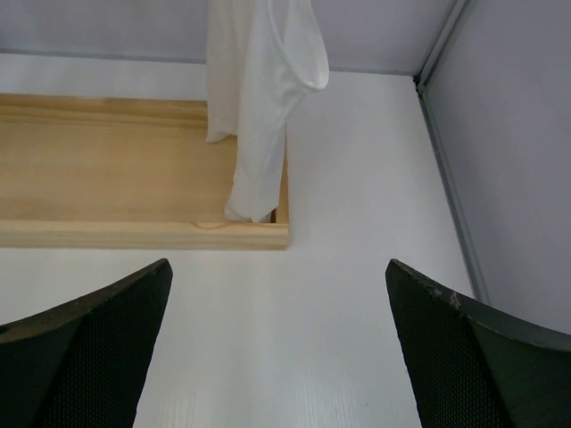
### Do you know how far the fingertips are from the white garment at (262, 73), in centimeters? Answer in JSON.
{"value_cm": 14.1}

